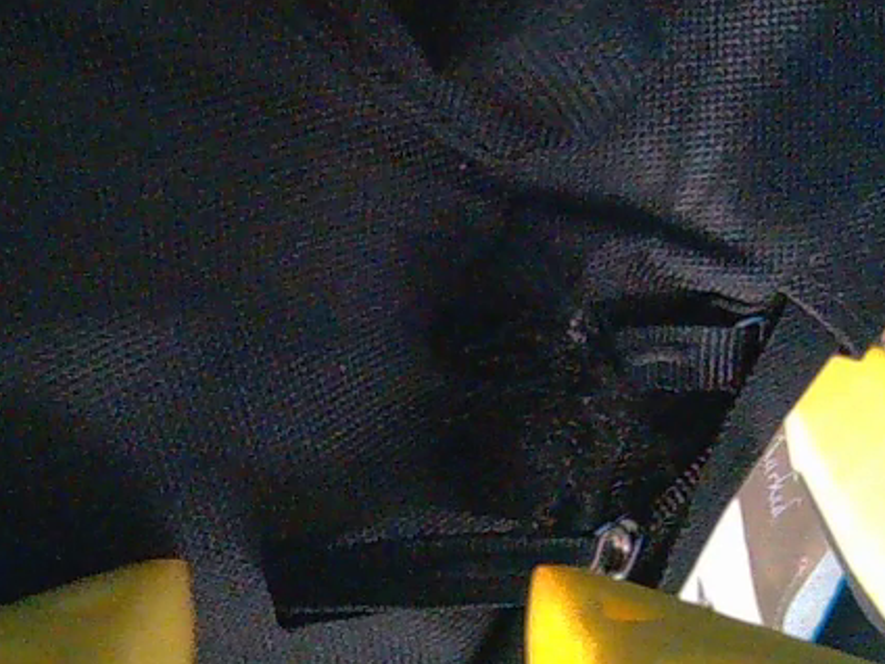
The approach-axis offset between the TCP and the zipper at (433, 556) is 0.008 m.
